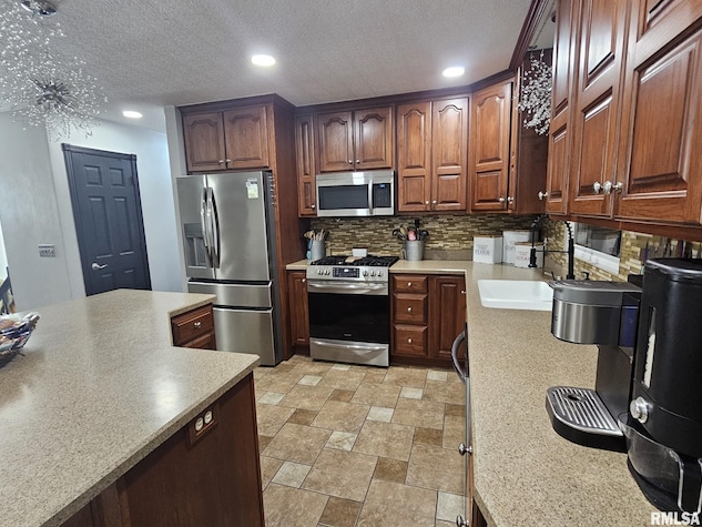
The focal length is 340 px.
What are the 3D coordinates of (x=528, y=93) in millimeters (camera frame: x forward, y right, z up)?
(2249, 1166, 1115)

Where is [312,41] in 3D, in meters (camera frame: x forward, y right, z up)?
(2.02, -0.23, 1.31)

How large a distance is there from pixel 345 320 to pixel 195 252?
1553 mm

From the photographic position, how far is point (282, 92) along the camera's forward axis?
286 cm

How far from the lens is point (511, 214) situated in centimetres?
293

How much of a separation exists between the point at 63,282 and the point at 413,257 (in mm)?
3478

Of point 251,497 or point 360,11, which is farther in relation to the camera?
point 360,11

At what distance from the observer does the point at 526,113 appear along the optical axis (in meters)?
2.39

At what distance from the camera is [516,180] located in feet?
8.24

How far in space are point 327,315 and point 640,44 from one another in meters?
2.71

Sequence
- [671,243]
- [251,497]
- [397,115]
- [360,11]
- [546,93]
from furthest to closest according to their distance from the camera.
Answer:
1. [397,115]
2. [546,93]
3. [360,11]
4. [251,497]
5. [671,243]

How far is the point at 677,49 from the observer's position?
609 millimetres

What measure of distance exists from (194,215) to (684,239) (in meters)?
3.29

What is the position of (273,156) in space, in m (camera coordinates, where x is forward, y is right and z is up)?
(2.97, -0.68, 0.93)

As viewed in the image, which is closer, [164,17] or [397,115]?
[164,17]

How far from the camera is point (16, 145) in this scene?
3.27 m

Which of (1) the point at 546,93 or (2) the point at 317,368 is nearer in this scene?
(1) the point at 546,93

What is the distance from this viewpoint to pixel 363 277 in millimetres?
2965

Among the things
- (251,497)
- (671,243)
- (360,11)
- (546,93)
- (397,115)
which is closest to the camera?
(671,243)

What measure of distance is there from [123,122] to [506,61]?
3.86 meters

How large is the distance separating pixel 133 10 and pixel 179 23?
0.20 meters

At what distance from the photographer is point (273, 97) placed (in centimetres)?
290

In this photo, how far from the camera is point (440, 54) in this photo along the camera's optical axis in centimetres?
224
